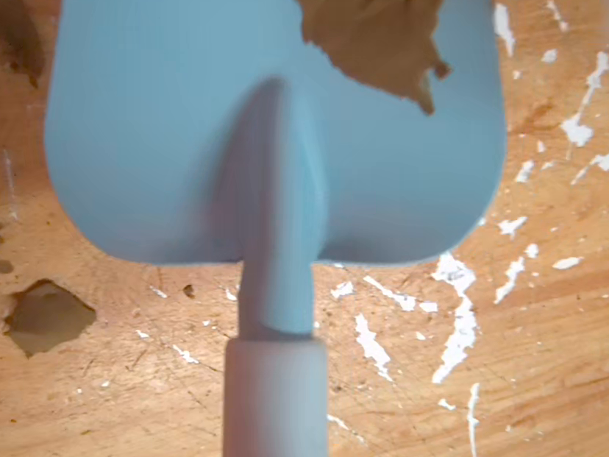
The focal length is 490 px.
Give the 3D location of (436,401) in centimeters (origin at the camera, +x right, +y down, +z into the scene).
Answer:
(6.4, 8.0, 23.9)

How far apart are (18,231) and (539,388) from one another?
0.831 feet

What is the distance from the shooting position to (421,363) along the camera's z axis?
0.760 ft

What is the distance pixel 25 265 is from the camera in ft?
0.534

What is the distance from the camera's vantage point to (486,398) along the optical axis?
250 millimetres

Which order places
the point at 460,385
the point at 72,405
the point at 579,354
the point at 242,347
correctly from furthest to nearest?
1. the point at 579,354
2. the point at 460,385
3. the point at 72,405
4. the point at 242,347

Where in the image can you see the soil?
(368, 6)

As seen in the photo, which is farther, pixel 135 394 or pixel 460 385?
pixel 460 385

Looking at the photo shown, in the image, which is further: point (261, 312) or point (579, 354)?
point (579, 354)

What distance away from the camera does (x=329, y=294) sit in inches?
8.18

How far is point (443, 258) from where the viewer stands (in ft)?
0.735

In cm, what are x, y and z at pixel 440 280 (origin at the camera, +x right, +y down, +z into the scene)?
(6.0, 2.3, 22.5)

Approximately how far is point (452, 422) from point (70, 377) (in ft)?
0.594

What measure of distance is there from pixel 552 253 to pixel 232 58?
19.8 cm

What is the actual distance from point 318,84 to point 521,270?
17.4 centimetres

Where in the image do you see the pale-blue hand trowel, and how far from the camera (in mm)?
[241, 90], 103 mm

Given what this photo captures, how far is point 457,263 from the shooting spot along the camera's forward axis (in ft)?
0.744

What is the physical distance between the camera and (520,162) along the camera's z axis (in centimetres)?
22.8

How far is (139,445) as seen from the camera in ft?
0.622
